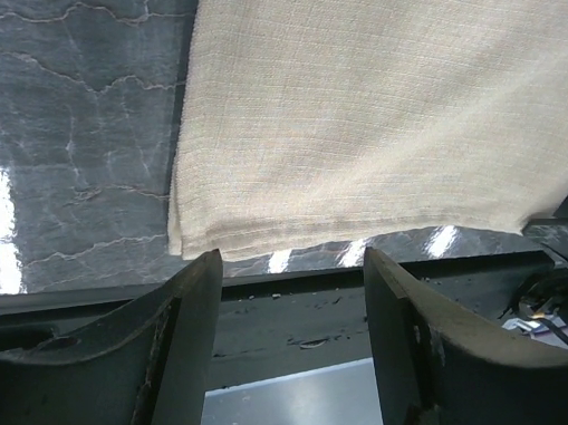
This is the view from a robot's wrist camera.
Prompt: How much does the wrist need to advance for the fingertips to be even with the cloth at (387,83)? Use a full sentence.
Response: The gripper's remaining advance to be level with the cloth at (387,83) is 9.0 cm.

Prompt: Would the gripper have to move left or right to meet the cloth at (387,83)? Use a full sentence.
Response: Relative to my fingers, the cloth at (387,83) is on my right.

